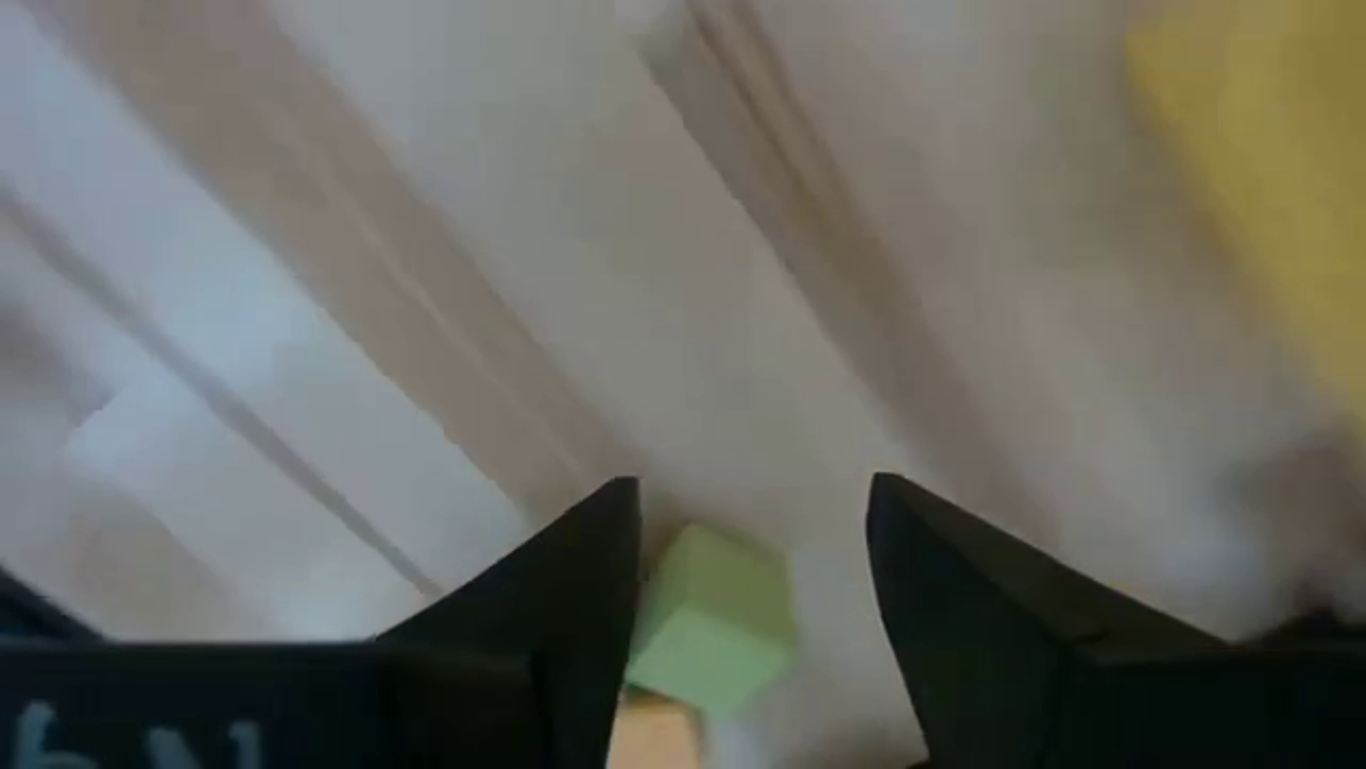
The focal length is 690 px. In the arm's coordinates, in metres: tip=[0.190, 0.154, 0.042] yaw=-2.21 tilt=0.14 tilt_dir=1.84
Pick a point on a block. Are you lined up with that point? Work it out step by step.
Block: pixel (713, 650)
Going straight down, the gripper lands at: (761, 367)
Gap right in the image: about -0.008 m
Gap up in the image: about -0.058 m
Image right, in the arm's axes = (cos(yaw), sin(yaw)) = (cos(-2.21), sin(-2.21)) = (-0.597, -0.803)
Image up, in the arm's axes = (-sin(yaw), cos(yaw)) = (0.803, -0.597)
Move = gap right * image right + gap up * image up = -0.008 * (-0.597, -0.803) + (-0.058) * (0.803, -0.597) = (-0.042, 0.041) m
New position = tip + move = (0.190, 0.154) + (-0.042, 0.041) = (0.148, 0.195) m
Length of the move = sqrt((-0.042)^2 + 0.041^2) = 0.059 m
Lined up (within 0.02 m)? 0.059 >= 0.02, so no
